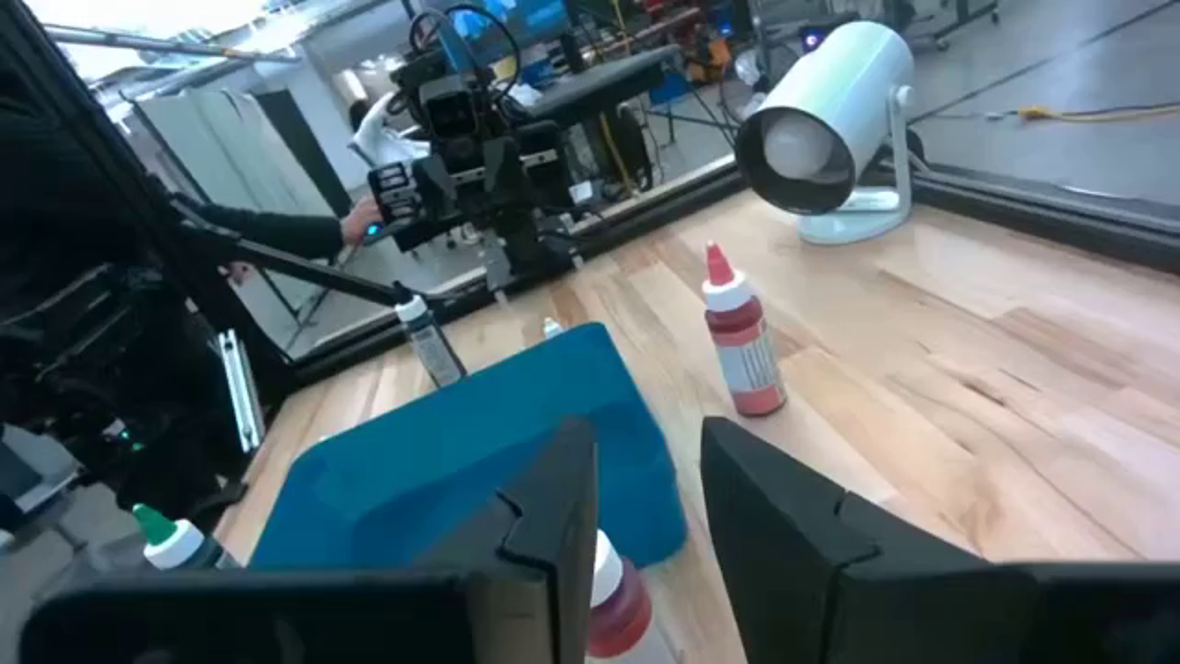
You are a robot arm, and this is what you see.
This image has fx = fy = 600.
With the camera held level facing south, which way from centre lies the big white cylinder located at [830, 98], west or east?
West.
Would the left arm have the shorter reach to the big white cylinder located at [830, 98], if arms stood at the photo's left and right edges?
No.
